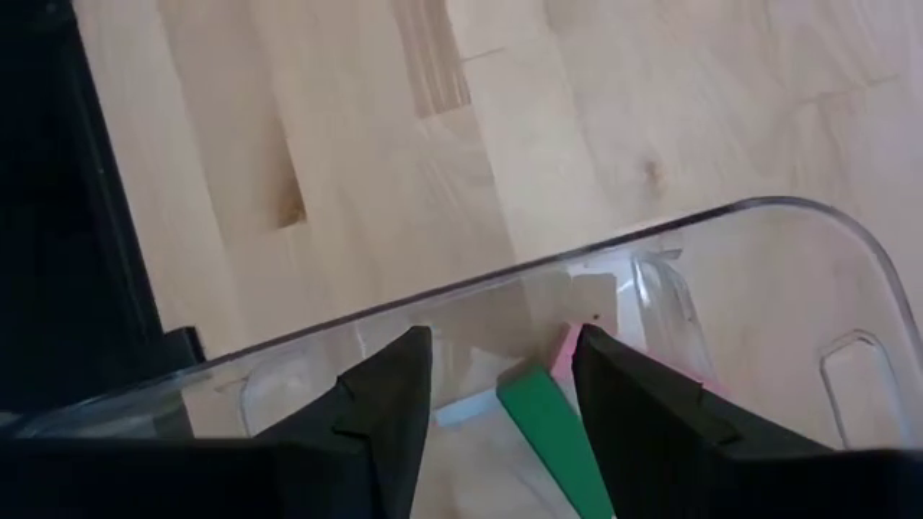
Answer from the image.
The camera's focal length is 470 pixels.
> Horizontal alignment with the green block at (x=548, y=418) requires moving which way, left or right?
Right
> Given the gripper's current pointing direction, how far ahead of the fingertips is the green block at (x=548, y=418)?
3.3 in
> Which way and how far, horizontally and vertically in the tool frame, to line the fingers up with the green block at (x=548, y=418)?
1.2 in right, then 3.6 in down
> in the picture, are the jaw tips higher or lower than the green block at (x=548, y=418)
Higher
